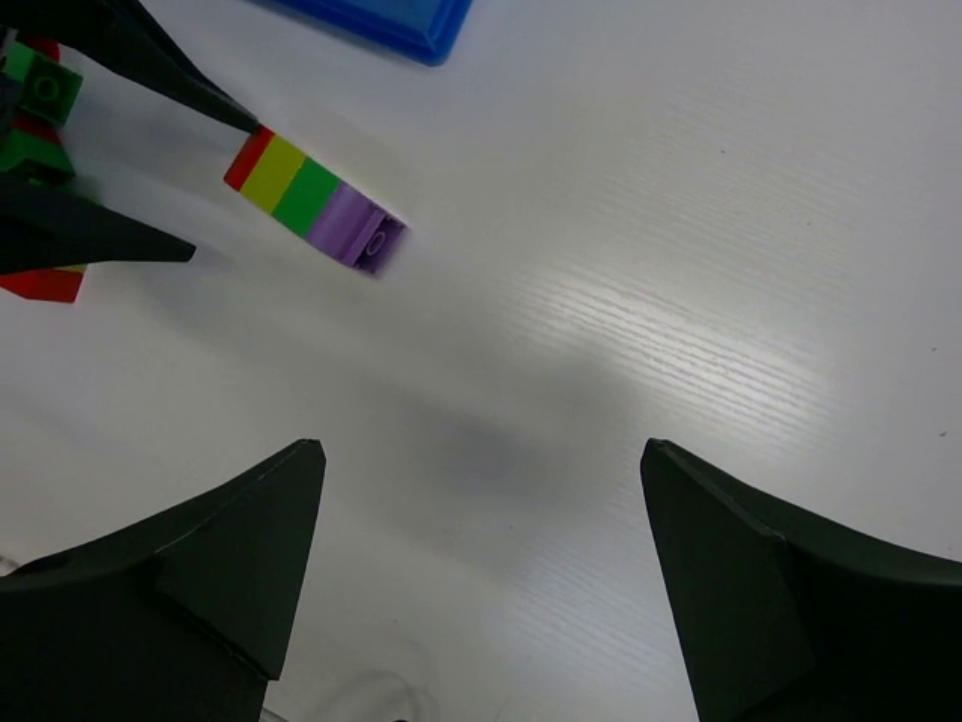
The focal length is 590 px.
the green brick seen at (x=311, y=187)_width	0.018 metres
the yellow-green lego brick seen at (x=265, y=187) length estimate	0.031 metres
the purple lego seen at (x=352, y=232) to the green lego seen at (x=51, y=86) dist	0.225 metres
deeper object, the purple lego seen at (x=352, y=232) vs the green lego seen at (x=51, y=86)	the green lego
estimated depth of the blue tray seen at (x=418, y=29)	0.287 metres
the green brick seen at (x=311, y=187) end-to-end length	0.030 metres
